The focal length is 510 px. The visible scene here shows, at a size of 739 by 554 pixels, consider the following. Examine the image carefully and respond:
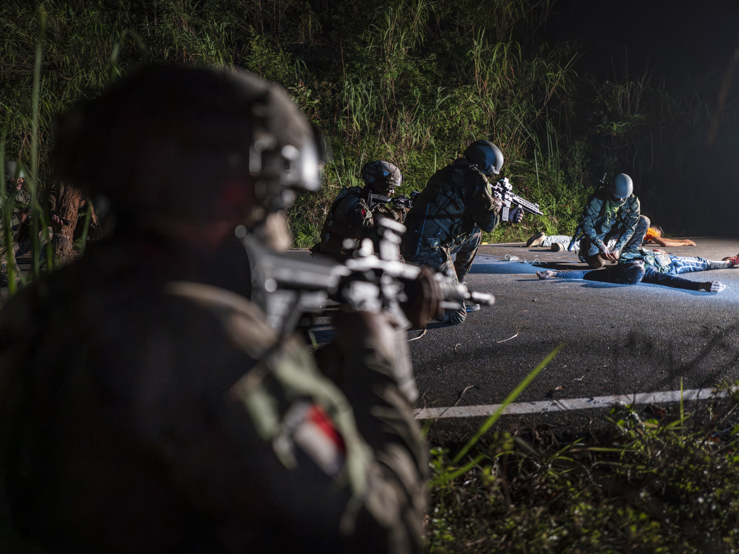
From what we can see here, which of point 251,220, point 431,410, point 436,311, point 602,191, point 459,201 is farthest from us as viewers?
point 602,191

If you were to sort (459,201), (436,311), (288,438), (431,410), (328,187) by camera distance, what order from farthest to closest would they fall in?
(328,187) > (459,201) > (431,410) > (436,311) > (288,438)

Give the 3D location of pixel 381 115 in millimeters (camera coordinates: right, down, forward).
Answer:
(303, -4227, 13439)

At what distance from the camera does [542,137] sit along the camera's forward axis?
16.1 m

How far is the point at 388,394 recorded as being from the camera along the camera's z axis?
2.21ft

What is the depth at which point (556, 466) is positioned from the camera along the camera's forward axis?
167 cm

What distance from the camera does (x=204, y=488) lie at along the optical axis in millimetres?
500

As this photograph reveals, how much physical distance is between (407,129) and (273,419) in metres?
12.9

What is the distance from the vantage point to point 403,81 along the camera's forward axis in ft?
46.1

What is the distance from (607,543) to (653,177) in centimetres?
1763

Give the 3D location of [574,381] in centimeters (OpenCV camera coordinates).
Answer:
(119, 60, 298)

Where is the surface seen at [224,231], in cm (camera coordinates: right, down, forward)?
(-17, -5, 60)

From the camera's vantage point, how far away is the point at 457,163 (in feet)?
16.3

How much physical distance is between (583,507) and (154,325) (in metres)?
1.13

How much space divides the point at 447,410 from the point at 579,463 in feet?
3.55

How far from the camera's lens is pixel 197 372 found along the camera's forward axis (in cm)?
50

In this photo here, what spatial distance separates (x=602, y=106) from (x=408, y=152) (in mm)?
7469

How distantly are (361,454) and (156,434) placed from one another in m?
0.21

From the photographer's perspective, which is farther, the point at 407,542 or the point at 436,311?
the point at 436,311

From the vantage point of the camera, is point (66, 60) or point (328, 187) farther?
point (328, 187)

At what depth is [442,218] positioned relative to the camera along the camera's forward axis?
4.78m

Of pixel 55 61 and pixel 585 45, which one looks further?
pixel 585 45

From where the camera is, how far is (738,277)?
7.10 meters
